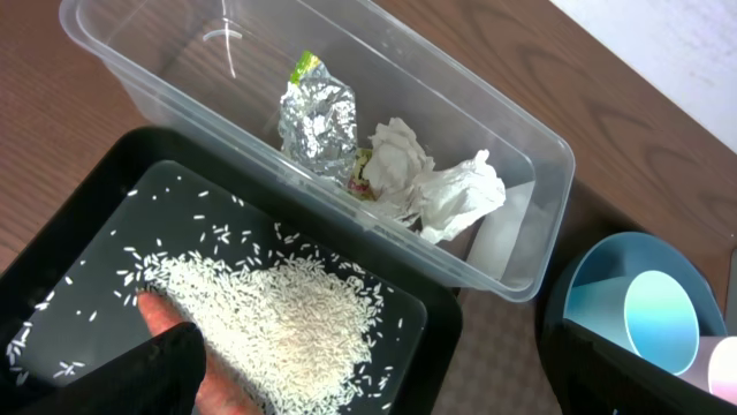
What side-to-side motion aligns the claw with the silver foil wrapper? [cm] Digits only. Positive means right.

-4.0

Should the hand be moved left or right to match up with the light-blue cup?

right

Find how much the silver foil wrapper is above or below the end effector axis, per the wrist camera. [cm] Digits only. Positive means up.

+2.1

